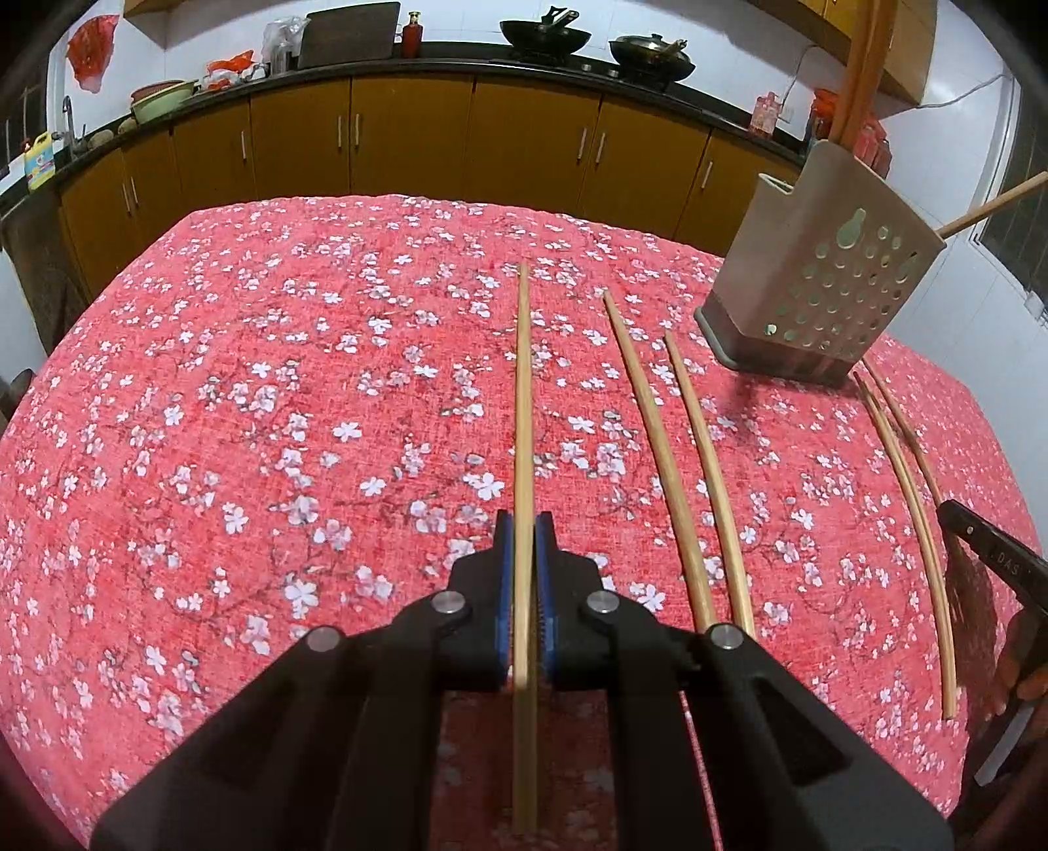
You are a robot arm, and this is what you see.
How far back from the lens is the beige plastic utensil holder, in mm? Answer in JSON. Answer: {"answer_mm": 155}
